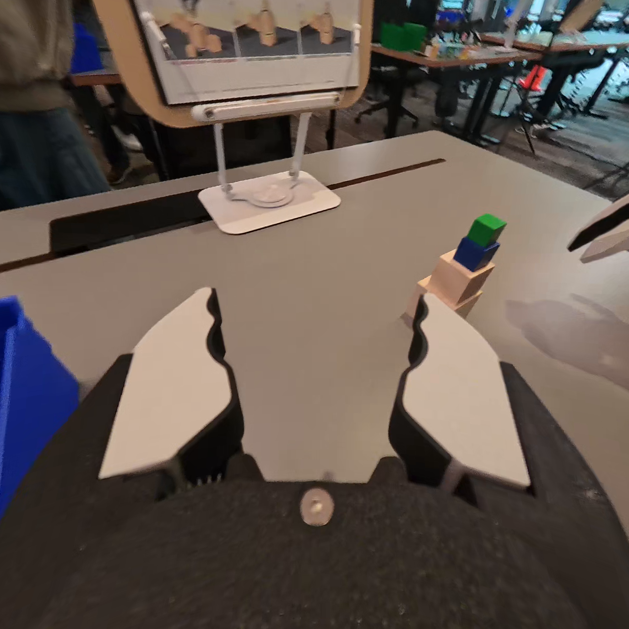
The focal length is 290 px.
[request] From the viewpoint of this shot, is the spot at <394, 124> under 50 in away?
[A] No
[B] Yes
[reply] [A]
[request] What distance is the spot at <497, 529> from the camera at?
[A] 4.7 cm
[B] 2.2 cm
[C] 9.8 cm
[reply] [A]
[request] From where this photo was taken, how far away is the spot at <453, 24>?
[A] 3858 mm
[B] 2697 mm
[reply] [A]
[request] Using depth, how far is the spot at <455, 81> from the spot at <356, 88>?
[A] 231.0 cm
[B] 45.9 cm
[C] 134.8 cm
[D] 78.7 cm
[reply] [A]
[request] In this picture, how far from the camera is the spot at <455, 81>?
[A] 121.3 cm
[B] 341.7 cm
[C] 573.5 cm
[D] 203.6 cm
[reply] [D]
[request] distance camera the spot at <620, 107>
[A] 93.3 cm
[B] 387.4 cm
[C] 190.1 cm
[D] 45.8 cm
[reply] [B]
